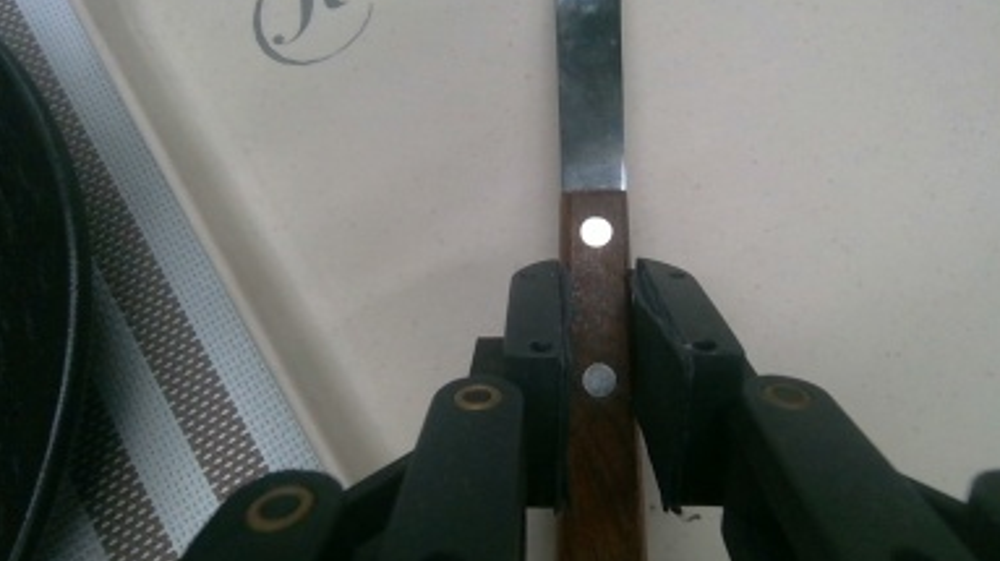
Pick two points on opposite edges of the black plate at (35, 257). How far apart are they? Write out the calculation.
Physical size ≈ 8.3 cm
Edges: (36, 95), (36, 541)
Apparent size = 541 - 95 = 446 px
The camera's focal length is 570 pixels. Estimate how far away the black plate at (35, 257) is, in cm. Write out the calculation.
Distance = focal length × physical size / apparent size = 570 × 8.3 / 446 = 10.6 cm
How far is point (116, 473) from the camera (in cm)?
11.4
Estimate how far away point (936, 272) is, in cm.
12.2
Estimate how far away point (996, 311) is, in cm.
12.0
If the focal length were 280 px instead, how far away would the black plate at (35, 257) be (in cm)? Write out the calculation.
Distance = focal length × physical size / apparent size = 280 × 8.3 / 446 = 5.2 cm
